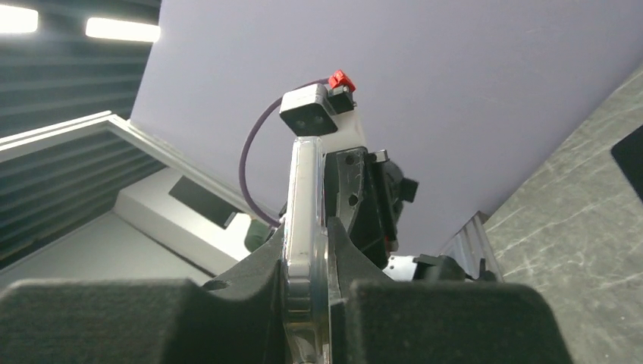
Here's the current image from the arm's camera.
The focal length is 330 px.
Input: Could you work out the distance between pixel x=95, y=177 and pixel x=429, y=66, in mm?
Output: Close to 3583 millimeters.
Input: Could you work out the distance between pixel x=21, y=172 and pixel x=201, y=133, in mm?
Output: Close to 2641 millimeters.
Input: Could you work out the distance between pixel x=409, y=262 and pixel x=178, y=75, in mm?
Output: Close to 678 millimeters.
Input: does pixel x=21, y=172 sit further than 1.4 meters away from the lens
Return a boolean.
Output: True
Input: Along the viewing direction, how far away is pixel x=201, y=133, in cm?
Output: Roughly 83.9 centimeters.
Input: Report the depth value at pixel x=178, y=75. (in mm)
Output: Looks like 790 millimeters.
